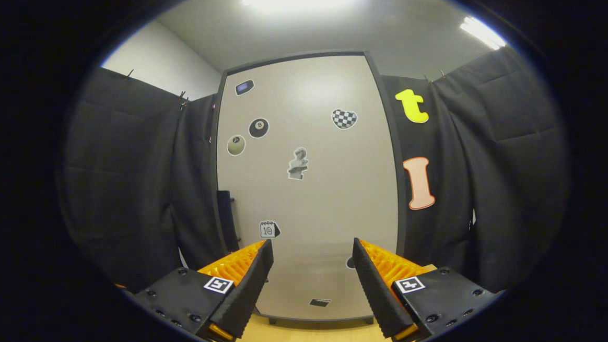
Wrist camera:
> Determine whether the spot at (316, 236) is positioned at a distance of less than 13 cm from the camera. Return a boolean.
False
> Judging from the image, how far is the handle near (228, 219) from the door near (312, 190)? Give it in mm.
167 mm
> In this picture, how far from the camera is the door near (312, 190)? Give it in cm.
28.9 cm
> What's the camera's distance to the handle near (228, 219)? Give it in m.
0.278 m
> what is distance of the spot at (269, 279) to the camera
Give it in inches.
11.6 in
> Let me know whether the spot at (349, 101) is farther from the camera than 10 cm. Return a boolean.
True
